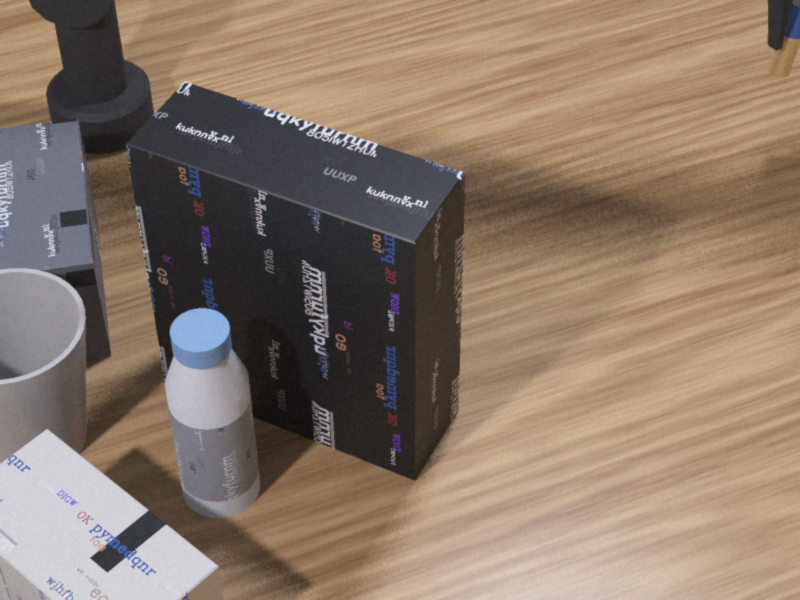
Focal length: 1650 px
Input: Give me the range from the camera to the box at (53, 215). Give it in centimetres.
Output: ~96.5 centimeters
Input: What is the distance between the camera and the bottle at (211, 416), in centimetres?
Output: ~84.9 centimeters
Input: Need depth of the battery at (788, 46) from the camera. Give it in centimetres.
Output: ~105.0 centimeters
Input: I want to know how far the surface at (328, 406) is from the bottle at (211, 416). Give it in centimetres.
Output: ~9.0 centimeters
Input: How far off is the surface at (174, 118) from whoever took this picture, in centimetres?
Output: ~85.8 centimeters
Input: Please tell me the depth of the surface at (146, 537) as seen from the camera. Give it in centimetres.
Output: ~80.7 centimeters
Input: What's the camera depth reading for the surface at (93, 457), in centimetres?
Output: ~94.2 centimeters
